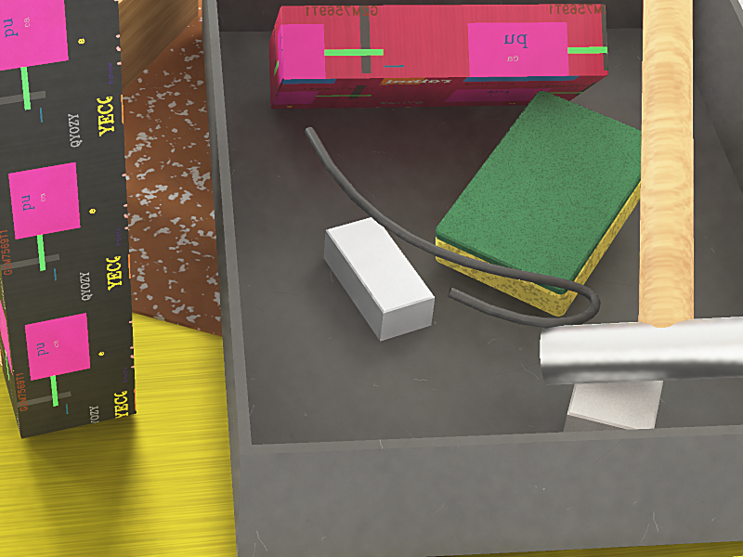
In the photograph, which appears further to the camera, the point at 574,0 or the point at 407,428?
the point at 574,0

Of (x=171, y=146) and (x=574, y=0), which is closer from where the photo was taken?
(x=171, y=146)

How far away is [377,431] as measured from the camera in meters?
0.767

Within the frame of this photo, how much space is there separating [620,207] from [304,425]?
0.202 m

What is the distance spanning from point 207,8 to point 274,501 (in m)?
0.322

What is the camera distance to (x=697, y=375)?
0.724 m

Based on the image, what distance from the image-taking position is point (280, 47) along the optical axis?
85.8 cm

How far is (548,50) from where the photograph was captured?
86.5cm

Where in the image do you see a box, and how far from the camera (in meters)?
(434, 55), 0.857 meters

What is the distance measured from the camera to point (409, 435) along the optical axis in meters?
0.767

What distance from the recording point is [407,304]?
0.801 meters

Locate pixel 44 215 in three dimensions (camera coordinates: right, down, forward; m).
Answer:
(-0.134, -0.026, 0.666)

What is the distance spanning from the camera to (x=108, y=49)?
622mm

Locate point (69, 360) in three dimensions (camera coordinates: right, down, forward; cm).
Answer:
(-13.5, 3.7, 72.8)

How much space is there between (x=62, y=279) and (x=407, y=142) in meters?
0.288

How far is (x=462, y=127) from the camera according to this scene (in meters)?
0.939

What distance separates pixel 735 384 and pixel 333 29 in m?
0.274

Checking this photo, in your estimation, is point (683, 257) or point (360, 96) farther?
point (360, 96)
